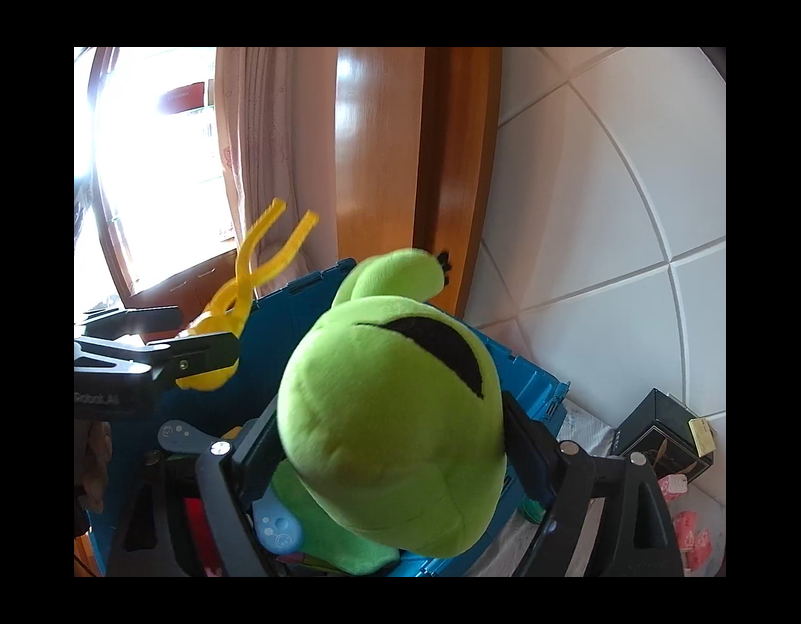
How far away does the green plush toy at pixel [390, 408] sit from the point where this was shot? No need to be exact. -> I'd say 7 cm.
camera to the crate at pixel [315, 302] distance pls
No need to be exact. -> About 43 cm from the camera.
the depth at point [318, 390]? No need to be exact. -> Depth: 8 cm.
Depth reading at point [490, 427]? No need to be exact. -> I'd say 9 cm.
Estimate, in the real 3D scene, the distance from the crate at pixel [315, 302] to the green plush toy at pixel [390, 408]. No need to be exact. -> About 38 cm.
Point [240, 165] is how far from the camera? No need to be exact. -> It's roughly 81 cm from the lens.
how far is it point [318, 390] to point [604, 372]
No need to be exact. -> 71 cm or so.
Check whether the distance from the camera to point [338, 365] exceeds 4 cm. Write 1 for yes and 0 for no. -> 1
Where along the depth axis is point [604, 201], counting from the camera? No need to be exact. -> Estimated at 40 cm.
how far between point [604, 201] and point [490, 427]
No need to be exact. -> I'd say 56 cm.
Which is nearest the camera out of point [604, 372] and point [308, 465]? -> Point [308, 465] is the nearer one.
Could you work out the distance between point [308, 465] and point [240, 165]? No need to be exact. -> Roughly 112 cm in a straight line.
